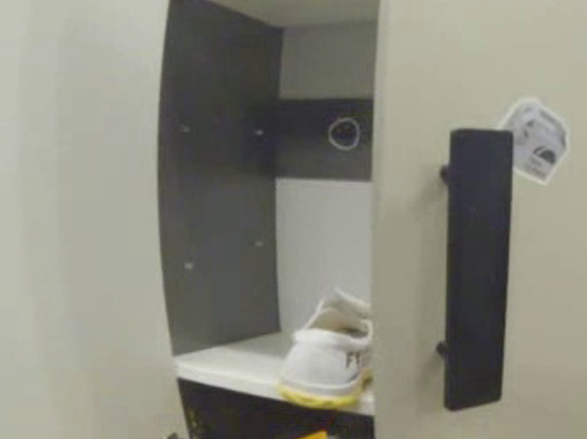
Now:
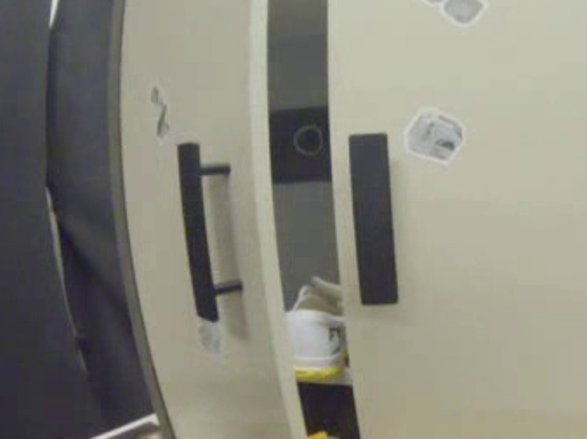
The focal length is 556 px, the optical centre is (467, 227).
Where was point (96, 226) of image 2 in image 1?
hidden
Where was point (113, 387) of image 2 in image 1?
hidden
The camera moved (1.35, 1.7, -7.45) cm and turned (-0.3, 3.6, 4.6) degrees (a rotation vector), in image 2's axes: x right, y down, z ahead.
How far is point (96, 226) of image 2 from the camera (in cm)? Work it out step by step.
In image 1: hidden, so can't triangulate
Depth: about 99.9 cm
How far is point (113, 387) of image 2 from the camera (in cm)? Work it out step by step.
In image 1: hidden, so can't triangulate
Depth: about 105.3 cm
